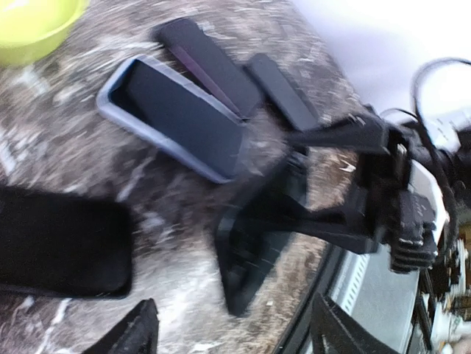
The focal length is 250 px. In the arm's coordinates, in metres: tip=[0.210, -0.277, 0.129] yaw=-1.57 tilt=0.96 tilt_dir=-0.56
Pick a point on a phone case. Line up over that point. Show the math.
Phone case: at (180, 35)
Going straight down, the gripper lands at: (145, 287)
Error right in the picture ≈ 0.002 m
Error up in the picture ≈ 0.261 m
Picture right, in the arm's axes = (cos(yaw), sin(yaw)) = (cos(-1.57), sin(-1.57)) = (0.001, -1.000)
Picture up, in the arm's axes = (-sin(yaw), cos(yaw)) = (1.000, 0.001)
Move = error right * picture right + error up * picture up = 0.002 * (0.001, -1.000) + 0.261 * (1.000, 0.001) = (0.261, -0.002) m
Goal = tip + move = (0.210, -0.277) + (0.261, -0.002) = (0.471, -0.279) m
Distance to move = sqrt(0.261^2 + (-0.002)^2) = 0.261 m
Already lined up (within 0.02 m)? 0.261 >= 0.02, so no
